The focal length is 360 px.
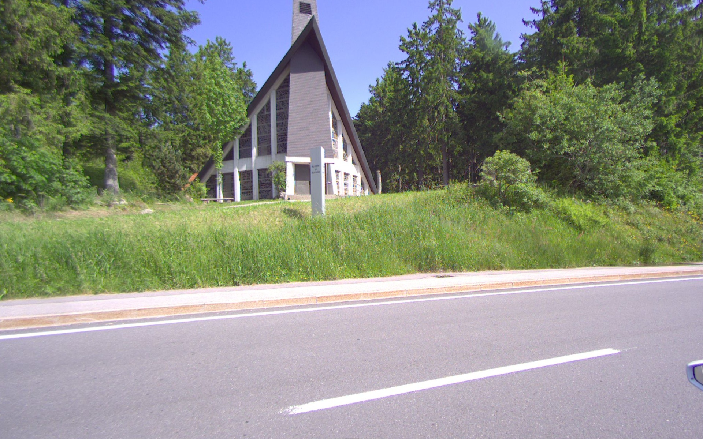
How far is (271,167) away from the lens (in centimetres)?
2620

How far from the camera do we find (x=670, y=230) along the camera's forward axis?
17.3 m

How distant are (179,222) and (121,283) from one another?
2082mm

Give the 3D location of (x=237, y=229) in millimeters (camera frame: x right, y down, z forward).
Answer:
(-3210, 191, 9909)

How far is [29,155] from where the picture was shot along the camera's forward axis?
12.9 metres

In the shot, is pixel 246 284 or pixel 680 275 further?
pixel 680 275

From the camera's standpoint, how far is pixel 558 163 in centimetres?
1869

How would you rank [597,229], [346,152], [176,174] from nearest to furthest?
[597,229] → [176,174] → [346,152]

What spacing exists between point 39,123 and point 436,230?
1532 cm

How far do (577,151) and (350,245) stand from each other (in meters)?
12.6

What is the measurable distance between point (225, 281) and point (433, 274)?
551 centimetres

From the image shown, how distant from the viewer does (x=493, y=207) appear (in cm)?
1492

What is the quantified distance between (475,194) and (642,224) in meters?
8.64

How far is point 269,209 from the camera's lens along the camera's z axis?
13.2m

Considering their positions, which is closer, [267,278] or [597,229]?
[267,278]

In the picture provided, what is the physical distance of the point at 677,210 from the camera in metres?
18.8

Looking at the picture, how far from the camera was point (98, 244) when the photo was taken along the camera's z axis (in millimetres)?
7979

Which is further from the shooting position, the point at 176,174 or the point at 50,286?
the point at 176,174

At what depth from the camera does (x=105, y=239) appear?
8.33m

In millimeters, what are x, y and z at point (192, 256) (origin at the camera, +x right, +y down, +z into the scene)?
(-3875, 800, 8645)

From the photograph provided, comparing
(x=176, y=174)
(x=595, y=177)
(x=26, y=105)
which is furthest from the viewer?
(x=176, y=174)

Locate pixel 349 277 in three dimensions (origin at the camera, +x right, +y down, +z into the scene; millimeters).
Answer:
(-132, 1415, 9649)

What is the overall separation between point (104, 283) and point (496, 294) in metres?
8.43
